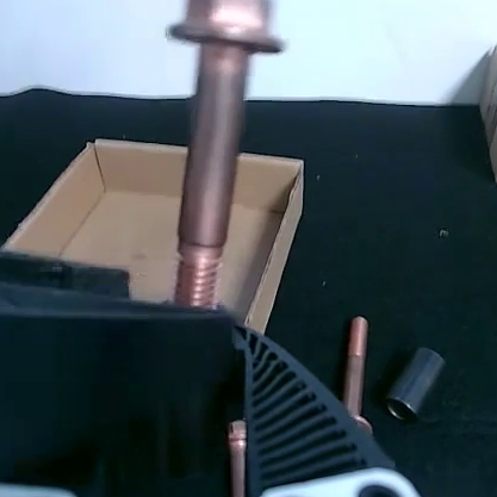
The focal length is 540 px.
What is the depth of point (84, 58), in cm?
51.1
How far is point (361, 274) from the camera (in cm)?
33.5
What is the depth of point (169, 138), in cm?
47.6
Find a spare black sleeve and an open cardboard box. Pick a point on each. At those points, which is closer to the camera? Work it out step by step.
Spare black sleeve: pixel (416, 384), depth ≈ 26.3 cm
Open cardboard box: pixel (283, 237), depth ≈ 33.4 cm
Depths: 26.3 < 33.4
Closer: spare black sleeve
